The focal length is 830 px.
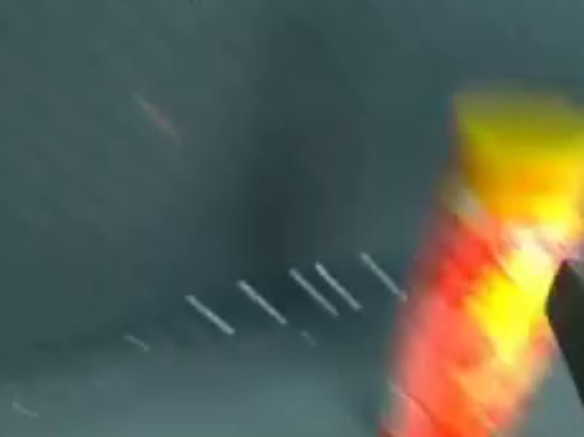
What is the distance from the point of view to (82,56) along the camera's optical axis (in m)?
0.390

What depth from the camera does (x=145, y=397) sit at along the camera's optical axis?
0.500m

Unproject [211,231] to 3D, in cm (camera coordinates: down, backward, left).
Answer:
(0.8, -48.4, 4.8)

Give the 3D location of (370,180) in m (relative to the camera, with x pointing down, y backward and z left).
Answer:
(-0.022, -0.539, -0.047)

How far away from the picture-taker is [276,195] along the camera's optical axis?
0.500 meters

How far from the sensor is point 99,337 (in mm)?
470

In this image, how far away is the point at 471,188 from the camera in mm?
415

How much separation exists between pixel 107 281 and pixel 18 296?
52 millimetres

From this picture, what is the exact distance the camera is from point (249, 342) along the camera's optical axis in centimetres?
53.8

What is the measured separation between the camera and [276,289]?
53.5 cm

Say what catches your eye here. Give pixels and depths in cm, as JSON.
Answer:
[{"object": "red can", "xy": [491, 281], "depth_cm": 42.7}]

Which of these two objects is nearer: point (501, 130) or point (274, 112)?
point (501, 130)

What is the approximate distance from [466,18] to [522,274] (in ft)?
0.548

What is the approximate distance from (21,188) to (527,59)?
32.9 cm

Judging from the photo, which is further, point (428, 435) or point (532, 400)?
point (532, 400)

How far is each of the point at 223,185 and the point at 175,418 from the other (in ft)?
0.469

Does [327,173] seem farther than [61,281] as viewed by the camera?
Yes

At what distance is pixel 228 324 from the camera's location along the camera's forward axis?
0.523 meters
